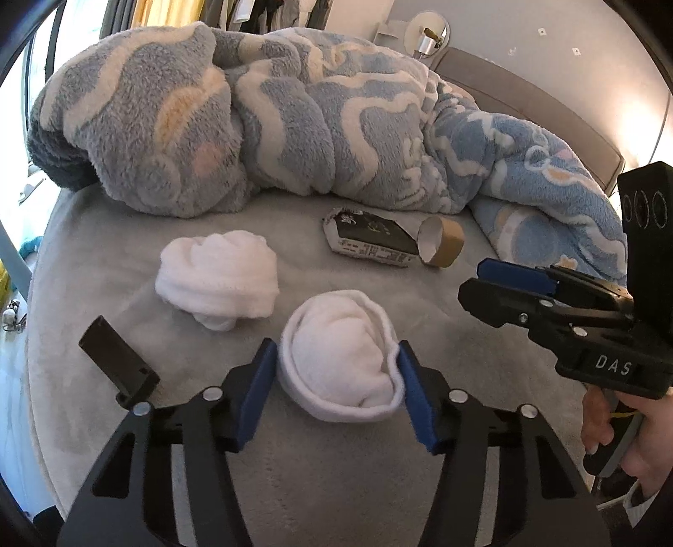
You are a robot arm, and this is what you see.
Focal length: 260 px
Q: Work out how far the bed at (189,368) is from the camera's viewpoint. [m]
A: 0.103 metres
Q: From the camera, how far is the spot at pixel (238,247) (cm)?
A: 11.3 centimetres
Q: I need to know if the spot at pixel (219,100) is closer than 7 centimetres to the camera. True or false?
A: False
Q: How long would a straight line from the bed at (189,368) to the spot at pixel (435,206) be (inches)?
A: 12.4 inches
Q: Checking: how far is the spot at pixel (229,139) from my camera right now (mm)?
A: 145 millimetres
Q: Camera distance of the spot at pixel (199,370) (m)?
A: 0.104 metres
